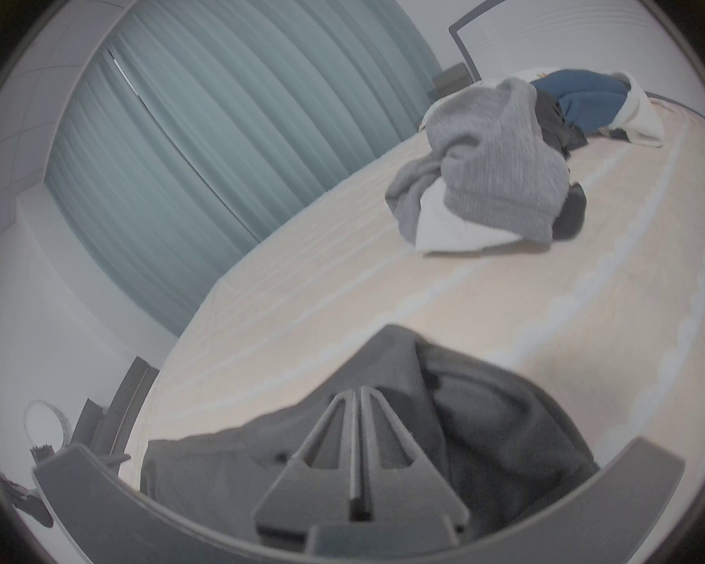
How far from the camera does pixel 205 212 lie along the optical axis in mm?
1200

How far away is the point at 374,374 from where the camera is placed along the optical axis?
4.19 inches

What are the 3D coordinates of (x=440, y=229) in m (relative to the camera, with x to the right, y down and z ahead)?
(0.077, -0.046, 0.166)

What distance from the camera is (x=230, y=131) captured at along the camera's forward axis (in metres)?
0.954

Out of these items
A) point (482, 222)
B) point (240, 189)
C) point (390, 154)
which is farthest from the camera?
point (240, 189)

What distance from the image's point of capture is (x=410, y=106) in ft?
3.403

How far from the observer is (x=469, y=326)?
122mm

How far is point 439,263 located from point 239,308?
1.455 feet

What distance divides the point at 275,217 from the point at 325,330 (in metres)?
1.301

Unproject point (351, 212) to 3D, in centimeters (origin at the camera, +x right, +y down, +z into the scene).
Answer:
(-0.2, -15.7, 44.6)

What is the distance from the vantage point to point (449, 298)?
0.147 metres

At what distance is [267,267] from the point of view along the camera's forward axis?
0.542 metres

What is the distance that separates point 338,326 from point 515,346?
15.0cm

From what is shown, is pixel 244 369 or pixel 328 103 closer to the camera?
pixel 244 369

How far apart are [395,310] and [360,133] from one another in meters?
1.302

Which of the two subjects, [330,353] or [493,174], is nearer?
[493,174]

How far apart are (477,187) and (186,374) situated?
0.613m

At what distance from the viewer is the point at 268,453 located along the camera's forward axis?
0.104 meters

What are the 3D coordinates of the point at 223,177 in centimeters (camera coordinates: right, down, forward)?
(-84.2, -68.6, 109.9)

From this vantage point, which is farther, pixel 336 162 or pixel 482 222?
pixel 336 162

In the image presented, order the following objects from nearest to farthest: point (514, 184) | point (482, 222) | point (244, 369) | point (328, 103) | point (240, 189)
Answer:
1. point (514, 184)
2. point (482, 222)
3. point (244, 369)
4. point (328, 103)
5. point (240, 189)

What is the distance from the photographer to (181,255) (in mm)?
1341

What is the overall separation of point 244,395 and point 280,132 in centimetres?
134.8
